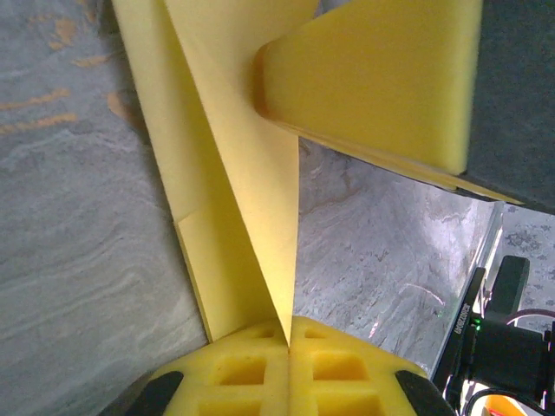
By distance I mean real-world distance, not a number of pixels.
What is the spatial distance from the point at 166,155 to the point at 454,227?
27.5 cm

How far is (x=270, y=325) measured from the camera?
0.083 m

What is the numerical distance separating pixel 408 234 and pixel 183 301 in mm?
148

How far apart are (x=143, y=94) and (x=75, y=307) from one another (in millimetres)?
38

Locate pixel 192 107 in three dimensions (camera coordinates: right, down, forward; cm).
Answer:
(-1.7, -2.0, 6.6)

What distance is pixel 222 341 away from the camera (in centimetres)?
7.5

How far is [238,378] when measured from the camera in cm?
7.2

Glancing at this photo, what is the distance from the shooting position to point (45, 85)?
50mm

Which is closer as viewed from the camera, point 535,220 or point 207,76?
point 207,76

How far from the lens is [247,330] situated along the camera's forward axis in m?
0.080

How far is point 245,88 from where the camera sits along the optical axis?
75mm

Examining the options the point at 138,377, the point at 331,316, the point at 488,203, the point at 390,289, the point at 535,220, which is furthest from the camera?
the point at 535,220

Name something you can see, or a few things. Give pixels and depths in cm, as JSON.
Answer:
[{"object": "paper", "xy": [227, 165], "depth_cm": 7.3}]

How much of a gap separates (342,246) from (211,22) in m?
0.088

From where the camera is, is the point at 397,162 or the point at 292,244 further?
the point at 292,244

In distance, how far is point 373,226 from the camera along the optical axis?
149 mm

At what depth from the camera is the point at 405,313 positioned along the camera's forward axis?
200mm

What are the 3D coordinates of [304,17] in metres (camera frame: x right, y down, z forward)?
(0.006, -0.051, 0.090)
